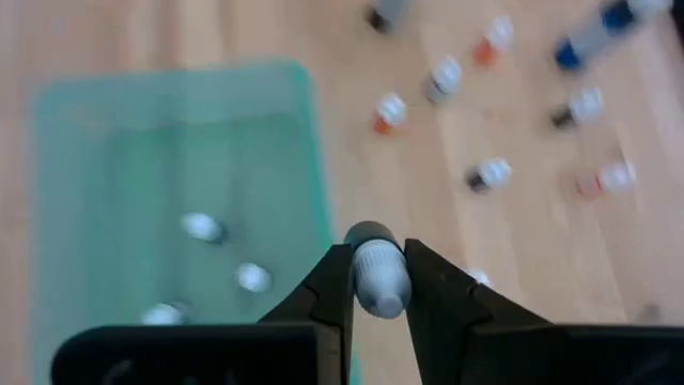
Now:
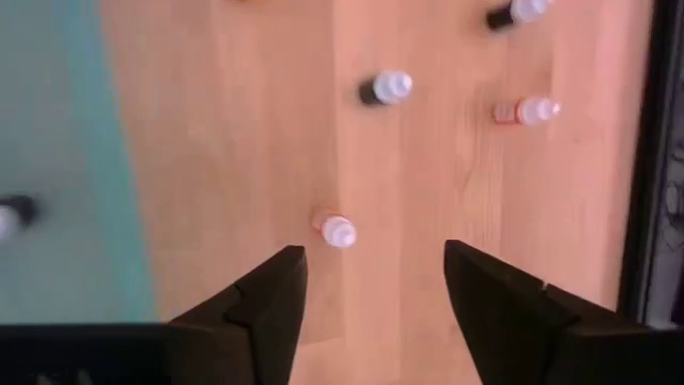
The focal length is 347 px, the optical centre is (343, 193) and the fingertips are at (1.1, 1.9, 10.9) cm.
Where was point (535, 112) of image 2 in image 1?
[615, 179]
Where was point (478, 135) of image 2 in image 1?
[569, 204]
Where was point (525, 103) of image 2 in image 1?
[603, 173]
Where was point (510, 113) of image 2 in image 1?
[593, 183]
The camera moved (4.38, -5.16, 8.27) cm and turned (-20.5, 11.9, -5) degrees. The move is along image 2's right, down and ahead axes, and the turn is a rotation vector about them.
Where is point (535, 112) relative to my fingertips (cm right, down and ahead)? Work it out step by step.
Match in image 1: (615, 179)
Lens distortion: small
Without the rotation = (615, 179) rotated by (20.5, -11.9, 5) degrees = (532, 78)
Shift in y = 78 − 112 = -34 px
Pixels from centre = 78 − 193 = -115 px
Depth = (focal length × move down − pixels from centre × move ahead) / shift = (347 × (-5.16) − (-115) × 8.27) / (-34) = (-1790.52 − (-951.05)) / (-34) = -839.47 / (-34) = 24.7 cm
Right of the camera = (x − centre x) × depth / focal length = (535 − 343) × 24.7 / 347 = 13.7 cm
Down from the camera = (y − centre y) × depth / focal length = (112 − 193) × 24.7 / 347 = -5.8 cm
From the fingertips = (right, down, depth) − fingertips = (13.7, -5.8, 24.7) − (1.1, 1.9, 10.9) = (12.6, -7.7, 13.8) cm
Would closing now pinch that exact spot? no
